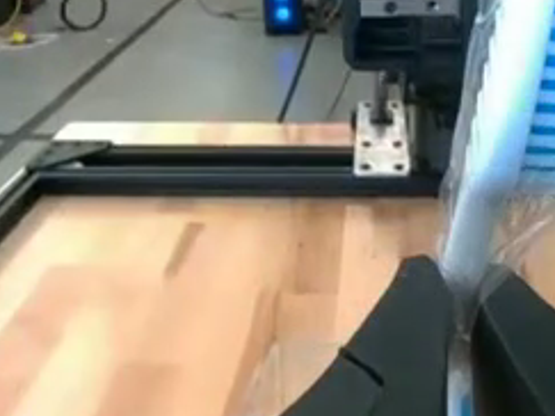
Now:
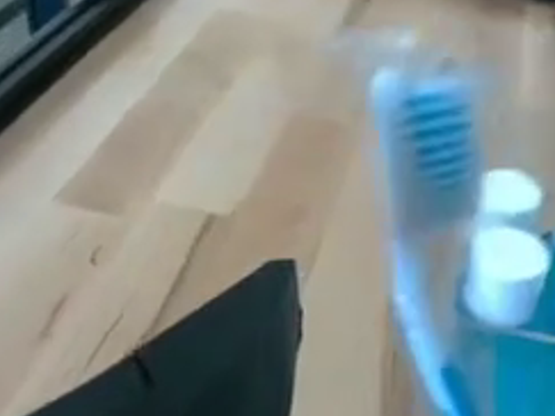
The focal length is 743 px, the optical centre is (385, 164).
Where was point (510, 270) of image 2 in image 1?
out of view
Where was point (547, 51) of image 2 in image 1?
[365, 249]
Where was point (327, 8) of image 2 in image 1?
[158, 243]
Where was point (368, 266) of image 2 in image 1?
out of view
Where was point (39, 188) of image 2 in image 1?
out of view
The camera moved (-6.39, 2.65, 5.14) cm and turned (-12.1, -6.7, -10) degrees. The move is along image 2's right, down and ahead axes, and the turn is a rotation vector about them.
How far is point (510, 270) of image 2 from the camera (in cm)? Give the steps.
Match in image 1: out of view, so can't triangulate
Estimated depth ≈ 21.1 cm
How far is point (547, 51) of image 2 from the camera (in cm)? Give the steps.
Match in image 1: (365, 249)
Lens distortion: small
Without the rotation = (365, 249) rotated by (12.1, 6.7, 10) degrees = (451, 95)
Disparity in x = 451 - 547 = -96 px
Pixels from centre = 451 - 385 = 66 px
Depth = (focal length · move right - pixels from centre · move ahead) / disparity = (743 · (-6.39) - 66 · 5.14) / (-96) = (-4747.77 - 339.24) / (-96) = -5087.01 / (-96) = 53.0 cm
